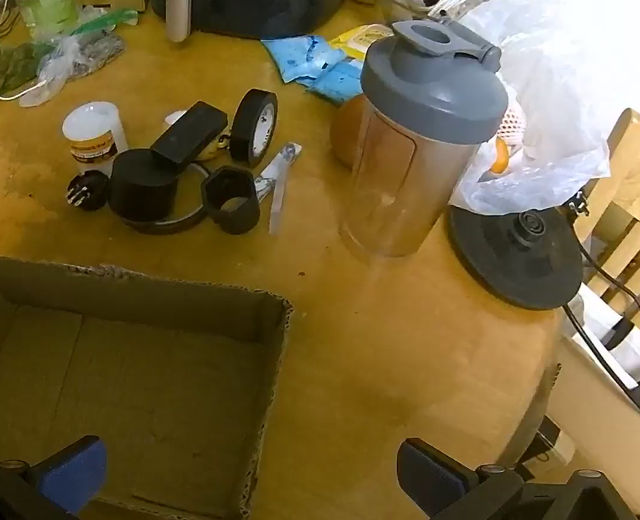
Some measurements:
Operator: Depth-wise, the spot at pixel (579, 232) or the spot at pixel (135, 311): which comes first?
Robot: spot at pixel (135, 311)
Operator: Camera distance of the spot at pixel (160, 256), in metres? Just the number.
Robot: 0.350
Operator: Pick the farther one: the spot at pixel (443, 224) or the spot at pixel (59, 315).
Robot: spot at pixel (443, 224)
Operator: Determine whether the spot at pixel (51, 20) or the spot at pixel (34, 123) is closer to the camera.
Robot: spot at pixel (34, 123)
